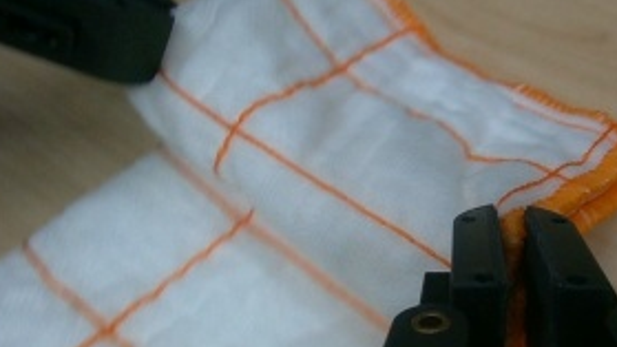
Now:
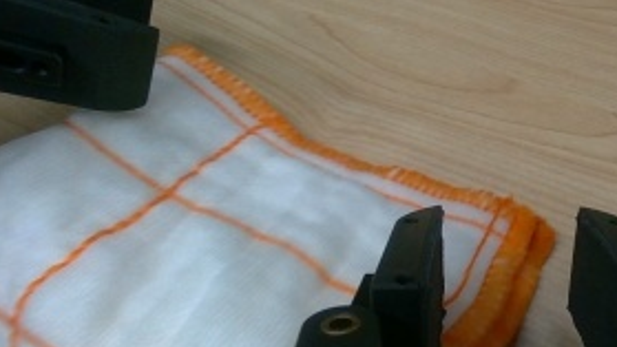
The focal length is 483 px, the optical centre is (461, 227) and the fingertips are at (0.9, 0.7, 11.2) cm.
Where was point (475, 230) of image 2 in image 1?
[592, 134]
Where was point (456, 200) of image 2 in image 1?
[576, 114]
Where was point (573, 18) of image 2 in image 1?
out of view
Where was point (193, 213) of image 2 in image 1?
[361, 89]
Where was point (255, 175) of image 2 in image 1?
[406, 70]
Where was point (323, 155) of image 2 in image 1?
[459, 64]
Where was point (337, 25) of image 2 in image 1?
out of view
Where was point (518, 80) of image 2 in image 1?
[611, 33]
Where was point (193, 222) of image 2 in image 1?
[363, 95]
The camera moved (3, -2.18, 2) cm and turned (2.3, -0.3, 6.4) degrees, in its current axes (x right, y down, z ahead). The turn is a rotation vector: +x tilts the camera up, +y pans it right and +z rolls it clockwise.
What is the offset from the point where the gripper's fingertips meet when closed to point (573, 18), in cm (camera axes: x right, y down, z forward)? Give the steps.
Same point in image 1: out of view, so can't triangulate
Depth by eye ~ 19.1 cm
Right of the camera = (x - centre x) * depth / focal length = (573 - 461) * 19.1 / 483 = 4.4 cm
Down from the camera = (y - centre y) * depth / focal length = (18 - 227) * 19.1 / 483 = -8.3 cm
Offset = (right, down, depth) - fingertips = (4.4, -8.3, 19.1) - (0.9, 0.7, 11.2) = (3.5, -9.0, 7.9) cm
Between the fingers? no
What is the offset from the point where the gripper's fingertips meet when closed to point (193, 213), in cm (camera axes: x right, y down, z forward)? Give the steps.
Same point in image 1: (361, 89)
Lens distortion: small
Corrected for the turn = (361, 89) rotated by (-2.3, 0.3, -6.4) degrees = (351, 122)
Disparity in x = 351 - 193 = 158 px
Pixels from centre = 351 - 461 = -110 px
Depth = (focal length * move right - pixels from centre * move ahead) / disparity = (483 * 3 - (-110) * 2) / 158 = (1449 - (-220)) / 158 = 1669 / 158 = 10.6 cm
Right of the camera = (x - centre x) * depth / focal length = (193 - 461) * 10.6 / 483 = -5.9 cm
Down from the camera = (y - centre y) * depth / focal length = (213 - 227) * 10.6 / 483 = -0.3 cm
Offset = (right, down, depth) - fingertips = (-5.9, -0.3, 10.6) - (0.9, 0.7, 11.2) = (-6.8, -1.0, -0.6) cm
Between the fingers? no
